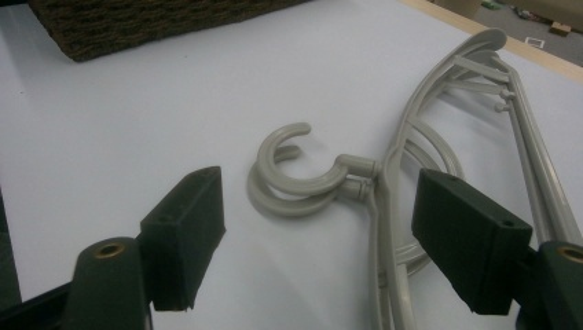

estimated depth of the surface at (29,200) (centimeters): 19.7
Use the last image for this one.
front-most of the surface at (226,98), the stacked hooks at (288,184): stacked hooks at (288,184)
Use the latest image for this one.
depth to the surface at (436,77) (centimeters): 26.8
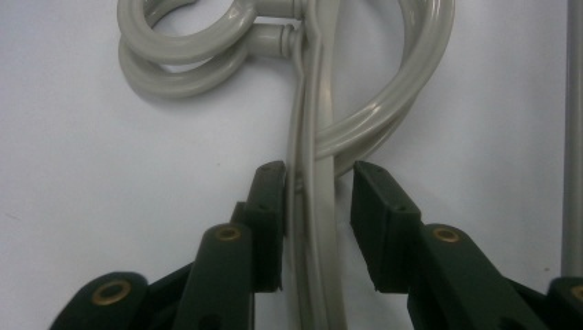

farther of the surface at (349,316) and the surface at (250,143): surface at (250,143)
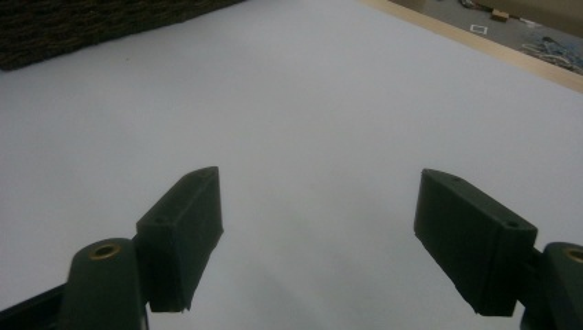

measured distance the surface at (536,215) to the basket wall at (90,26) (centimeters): 43.5
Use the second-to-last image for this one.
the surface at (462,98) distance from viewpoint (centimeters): 12.9
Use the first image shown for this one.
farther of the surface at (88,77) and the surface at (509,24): surface at (509,24)
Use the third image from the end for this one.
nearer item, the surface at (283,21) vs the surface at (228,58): surface at (228,58)
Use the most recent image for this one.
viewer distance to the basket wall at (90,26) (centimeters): 30.8
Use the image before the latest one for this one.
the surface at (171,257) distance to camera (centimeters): 11.6
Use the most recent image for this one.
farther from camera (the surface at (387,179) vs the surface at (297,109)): surface at (297,109)
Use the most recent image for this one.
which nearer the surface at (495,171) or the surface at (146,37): surface at (495,171)
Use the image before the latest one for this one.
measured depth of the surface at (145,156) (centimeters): 12.8
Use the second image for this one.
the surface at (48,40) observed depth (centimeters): 14.7
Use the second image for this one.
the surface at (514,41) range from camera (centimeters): 13.5
